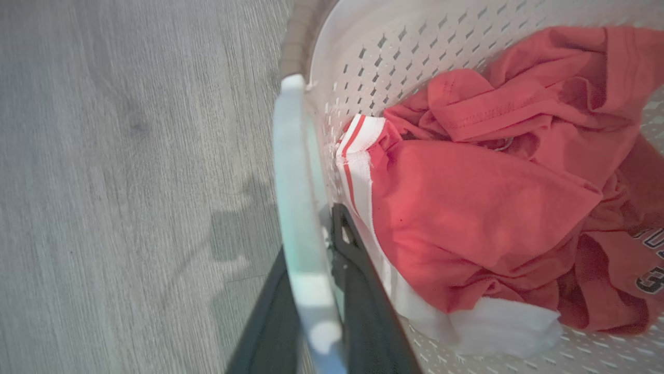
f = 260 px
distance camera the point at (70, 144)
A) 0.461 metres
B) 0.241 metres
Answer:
B) 0.241 metres
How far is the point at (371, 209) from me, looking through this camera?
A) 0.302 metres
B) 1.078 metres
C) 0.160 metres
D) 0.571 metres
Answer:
C) 0.160 metres
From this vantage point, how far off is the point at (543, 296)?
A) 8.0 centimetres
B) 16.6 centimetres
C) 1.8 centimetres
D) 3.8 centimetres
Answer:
B) 16.6 centimetres
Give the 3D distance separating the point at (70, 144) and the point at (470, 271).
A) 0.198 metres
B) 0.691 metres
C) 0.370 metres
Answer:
C) 0.370 metres
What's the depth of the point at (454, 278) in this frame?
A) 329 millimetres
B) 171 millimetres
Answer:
B) 171 millimetres
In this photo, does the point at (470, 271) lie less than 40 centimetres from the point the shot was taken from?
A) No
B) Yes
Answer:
B) Yes
